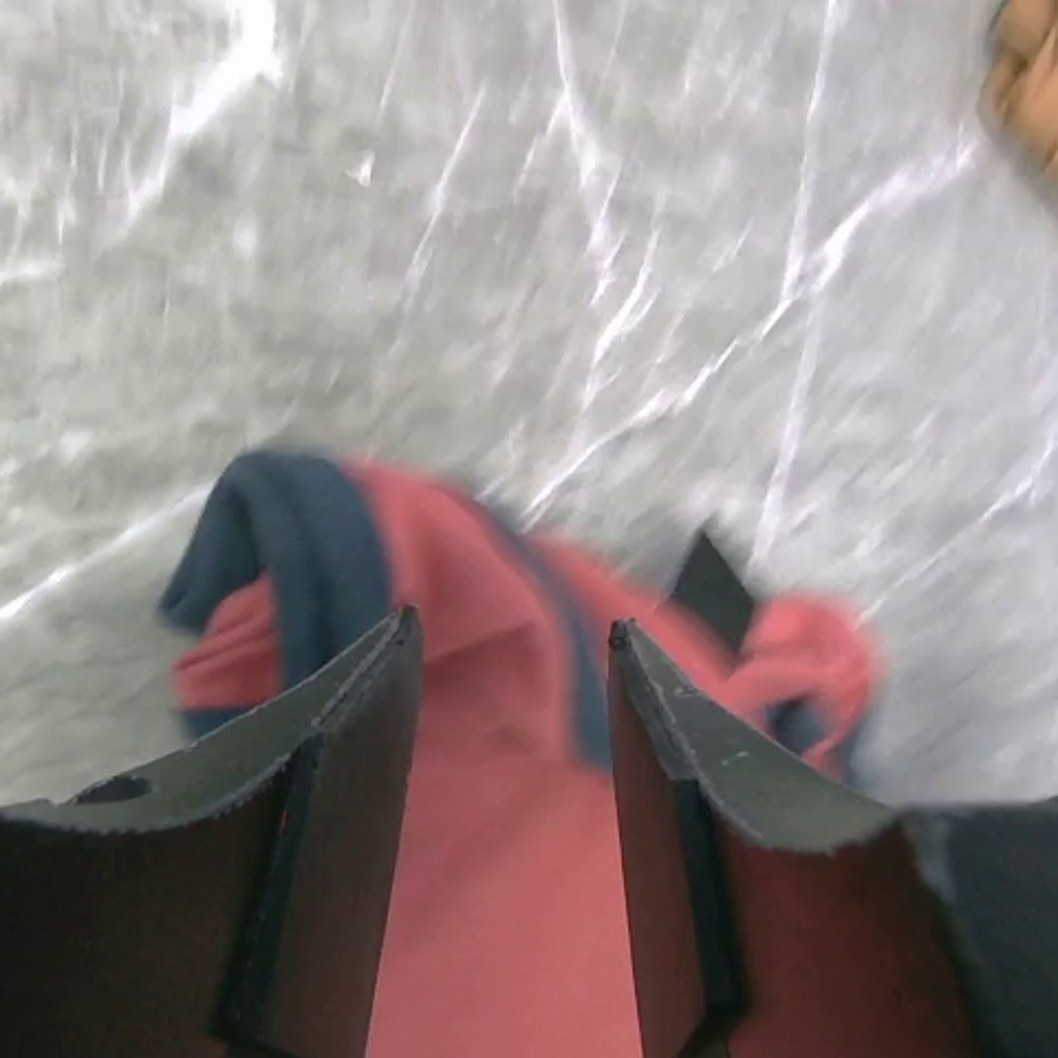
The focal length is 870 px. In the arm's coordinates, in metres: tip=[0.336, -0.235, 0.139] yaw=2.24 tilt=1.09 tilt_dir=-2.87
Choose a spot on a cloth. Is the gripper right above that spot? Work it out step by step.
Cloth: pixel (510, 935)
Going straight down, the gripper lands at: (274, 617)
Offset right in the image ≈ 0.071 m
Offset up in the image ≈ -0.098 m
Image right, in the arm's axes = (cos(yaw), sin(yaw)) = (cos(2.24), sin(2.24)) = (-0.620, 0.784)
Image up, in the arm's axes = (-sin(yaw), cos(yaw)) = (-0.784, -0.620)
Move = offset right * image right + offset up * image up = 0.071 * (-0.620, 0.784) + (-0.098) * (-0.784, -0.620) = (0.033, 0.116) m
New position = tip + move = (0.336, -0.235) + (0.033, 0.116) = (0.369, -0.119) m
Length of the move = sqrt(0.033^2 + 0.116^2) = 0.121 m
Lined up (within 0.02 m)? 0.121 >= 0.02, so no
